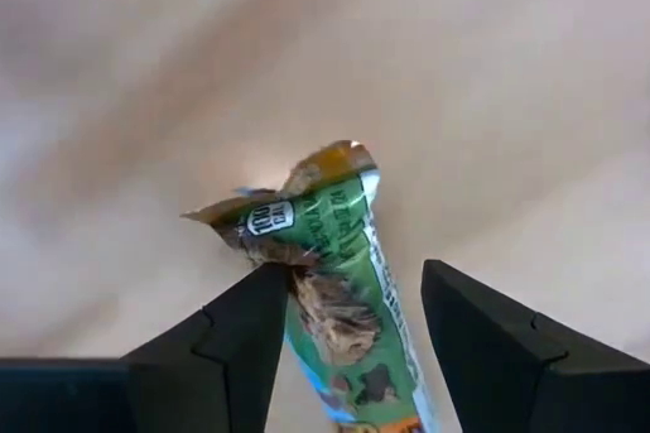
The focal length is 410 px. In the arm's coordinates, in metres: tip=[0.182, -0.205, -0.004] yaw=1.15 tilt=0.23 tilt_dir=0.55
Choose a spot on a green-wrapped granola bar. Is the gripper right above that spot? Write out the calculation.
Green-wrapped granola bar: at (340, 282)
Where the gripper would land: (361, 280)
Error right in the image ≈ -0.007 m
Error up in the image ≈ 0.003 m
Image right, in the arm's axes = (cos(yaw), sin(yaw)) = (cos(1.15), sin(1.15)) = (0.408, 0.913)
Image up, in the arm's axes = (-sin(yaw), cos(yaw)) = (-0.913, 0.408)
Move = error right · image right + error up · image up = -0.007 · (0.408, 0.913) + 0.003 · (-0.913, 0.408) = (-0.006, -0.005) m
New position = tip + move = (0.182, -0.205) + (-0.006, -0.005) = (0.176, -0.210) m
Distance to move = √((-0.006)² + (-0.005)²) = 0.008 m
Lined up (within 0.02 m)? 0.008 < 0.02, so yes
